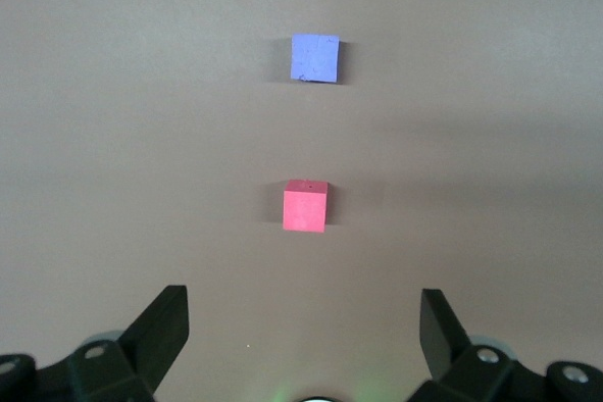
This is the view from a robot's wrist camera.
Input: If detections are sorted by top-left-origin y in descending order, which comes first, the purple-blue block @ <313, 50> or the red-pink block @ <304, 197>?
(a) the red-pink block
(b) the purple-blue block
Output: a
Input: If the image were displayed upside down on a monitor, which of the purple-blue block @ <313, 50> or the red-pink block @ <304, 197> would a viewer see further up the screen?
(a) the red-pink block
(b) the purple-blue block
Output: a
